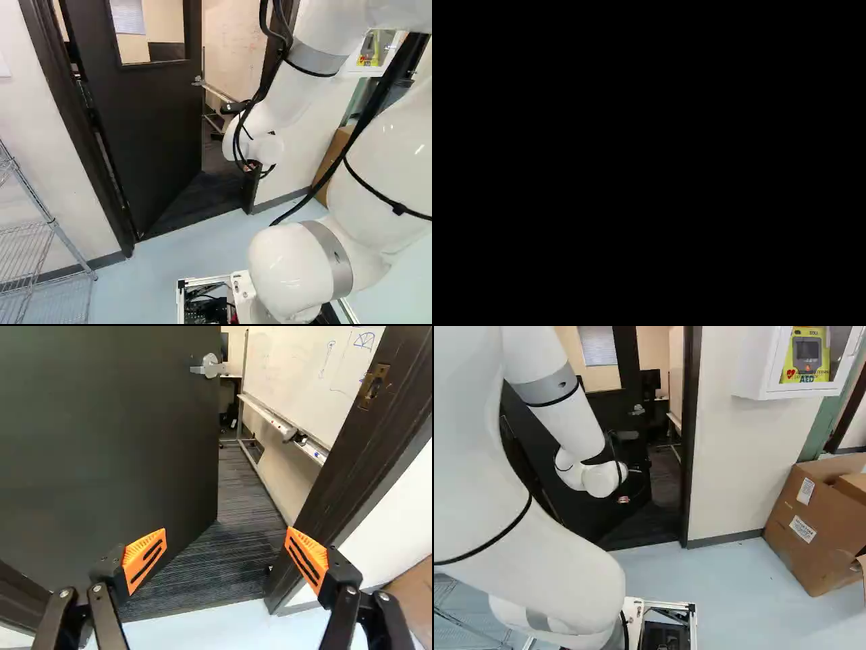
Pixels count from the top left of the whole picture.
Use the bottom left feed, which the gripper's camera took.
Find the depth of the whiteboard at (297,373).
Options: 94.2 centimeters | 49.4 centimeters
94.2 centimeters
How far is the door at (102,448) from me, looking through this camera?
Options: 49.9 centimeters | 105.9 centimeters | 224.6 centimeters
49.9 centimeters
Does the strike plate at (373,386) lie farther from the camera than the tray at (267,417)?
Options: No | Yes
No
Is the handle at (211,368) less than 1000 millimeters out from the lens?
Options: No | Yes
Yes
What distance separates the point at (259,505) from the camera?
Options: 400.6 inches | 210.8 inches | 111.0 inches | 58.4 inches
58.4 inches
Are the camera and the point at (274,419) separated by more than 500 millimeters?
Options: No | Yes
Yes
